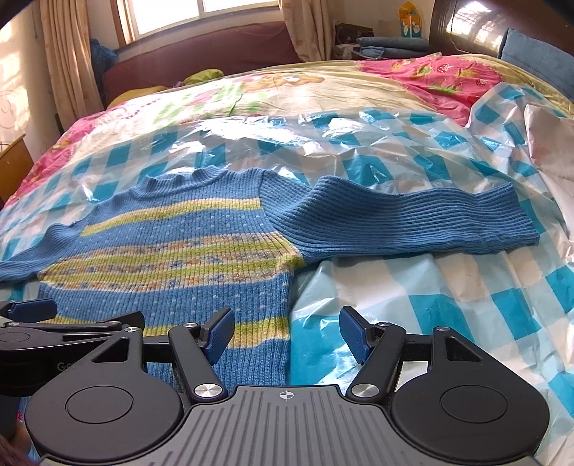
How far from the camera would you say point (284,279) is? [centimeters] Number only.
21.4

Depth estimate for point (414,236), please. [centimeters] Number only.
24.8

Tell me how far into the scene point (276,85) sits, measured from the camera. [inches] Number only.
28.1

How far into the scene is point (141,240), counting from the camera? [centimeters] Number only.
27.9

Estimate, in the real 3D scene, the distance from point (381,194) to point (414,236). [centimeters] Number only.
5.7

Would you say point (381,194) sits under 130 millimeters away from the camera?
nope

